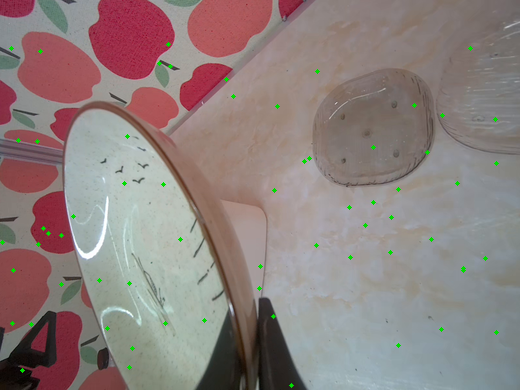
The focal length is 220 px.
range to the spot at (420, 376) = 26.0 cm.
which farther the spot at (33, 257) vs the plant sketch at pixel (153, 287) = The spot at (33, 257).
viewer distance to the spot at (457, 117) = 26.1 cm.
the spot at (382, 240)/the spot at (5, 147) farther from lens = The spot at (5, 147).
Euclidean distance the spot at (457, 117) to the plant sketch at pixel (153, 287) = 35.1 cm.
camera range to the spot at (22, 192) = 60.4 cm.
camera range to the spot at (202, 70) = 53.1 cm.
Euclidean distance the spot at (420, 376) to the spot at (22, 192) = 96.8 cm.
